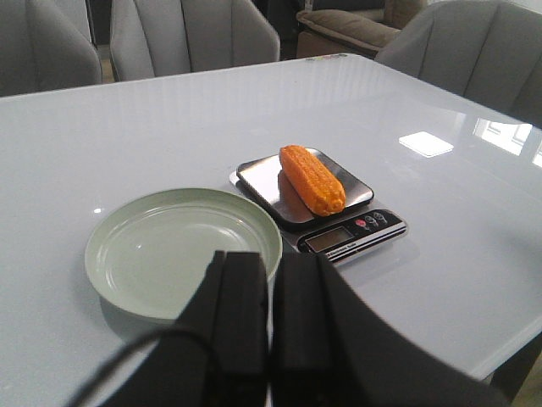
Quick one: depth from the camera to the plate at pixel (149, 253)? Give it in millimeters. Approx. 446mm
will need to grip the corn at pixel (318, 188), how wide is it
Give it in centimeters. Approx. 4.5cm
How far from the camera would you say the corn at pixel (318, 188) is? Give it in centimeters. Approx. 45.5cm
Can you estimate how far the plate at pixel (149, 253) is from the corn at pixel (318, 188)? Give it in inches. Approx. 7.7in
